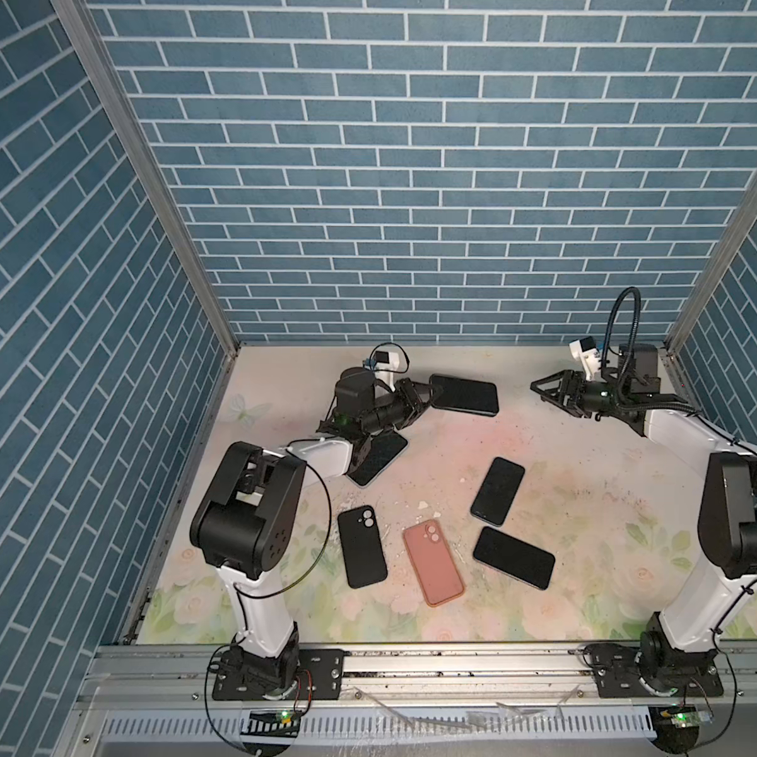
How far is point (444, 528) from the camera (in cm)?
91.5
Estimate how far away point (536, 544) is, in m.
0.895
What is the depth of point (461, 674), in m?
0.767
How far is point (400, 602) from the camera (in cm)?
83.0
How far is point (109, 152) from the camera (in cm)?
81.5
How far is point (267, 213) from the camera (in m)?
0.986
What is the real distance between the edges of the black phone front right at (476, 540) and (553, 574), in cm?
15.2
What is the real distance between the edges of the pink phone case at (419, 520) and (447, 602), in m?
0.156
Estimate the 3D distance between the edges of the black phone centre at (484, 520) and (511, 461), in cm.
14.6
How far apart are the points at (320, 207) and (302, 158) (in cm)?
10.2
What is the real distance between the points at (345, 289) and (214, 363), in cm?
39.8
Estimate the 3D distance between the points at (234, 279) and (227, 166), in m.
0.281
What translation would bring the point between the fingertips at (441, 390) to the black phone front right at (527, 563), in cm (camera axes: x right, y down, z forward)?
16.5, 33.2, -1.6
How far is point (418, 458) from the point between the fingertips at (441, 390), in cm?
19.6
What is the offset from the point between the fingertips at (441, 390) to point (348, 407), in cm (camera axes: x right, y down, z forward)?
-15.2, 2.6, -15.8
